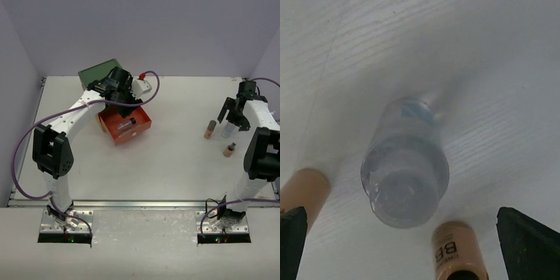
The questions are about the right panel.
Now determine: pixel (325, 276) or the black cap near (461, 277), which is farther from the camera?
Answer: Pixel (325, 276).
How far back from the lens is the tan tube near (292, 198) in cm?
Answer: ~20.2 cm.
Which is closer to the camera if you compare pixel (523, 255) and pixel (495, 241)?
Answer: Pixel (523, 255).
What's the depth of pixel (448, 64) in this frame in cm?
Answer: ~22.6 cm.
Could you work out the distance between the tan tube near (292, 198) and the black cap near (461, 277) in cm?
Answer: ~11.8 cm.
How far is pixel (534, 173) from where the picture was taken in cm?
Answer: ~25.1 cm.
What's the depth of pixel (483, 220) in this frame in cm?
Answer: ~26.1 cm.
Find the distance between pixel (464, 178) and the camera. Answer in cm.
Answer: ~25.0 cm.
